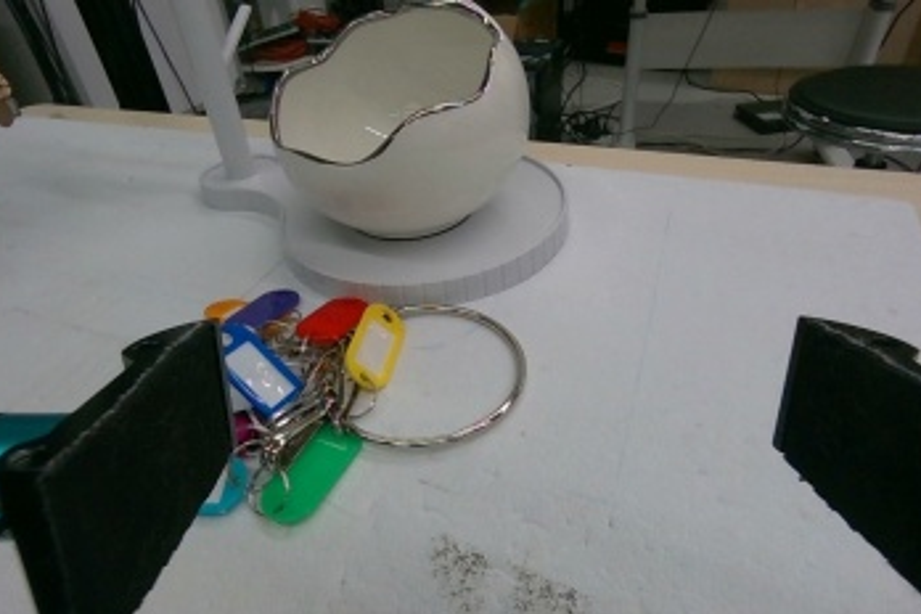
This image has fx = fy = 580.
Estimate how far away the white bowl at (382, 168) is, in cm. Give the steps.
Physical size ~ 12.0 cm
Edge pixels: (306, 197), (510, 45)
Apparent size = sqrt((510 - 306)**2 + (197 - 45)**2) = 254 px
Distance = focal length * physical size / apparent size = 580 * 12.0 / 254 = 27.4 cm
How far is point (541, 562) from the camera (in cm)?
17.9
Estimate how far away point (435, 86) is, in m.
0.330
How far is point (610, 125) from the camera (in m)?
2.019
